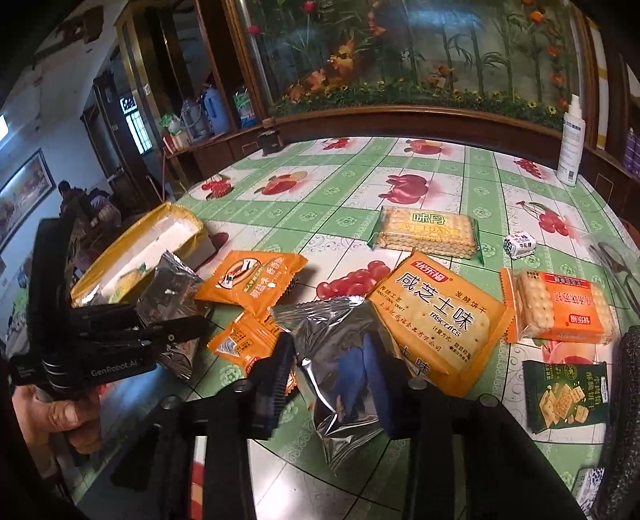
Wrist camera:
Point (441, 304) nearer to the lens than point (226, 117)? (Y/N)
Y
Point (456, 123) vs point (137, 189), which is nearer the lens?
point (456, 123)
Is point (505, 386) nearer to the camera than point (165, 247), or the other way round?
point (505, 386)
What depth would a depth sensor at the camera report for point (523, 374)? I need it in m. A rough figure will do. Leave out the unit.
0.11
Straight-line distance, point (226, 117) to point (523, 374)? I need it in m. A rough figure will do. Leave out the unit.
1.81
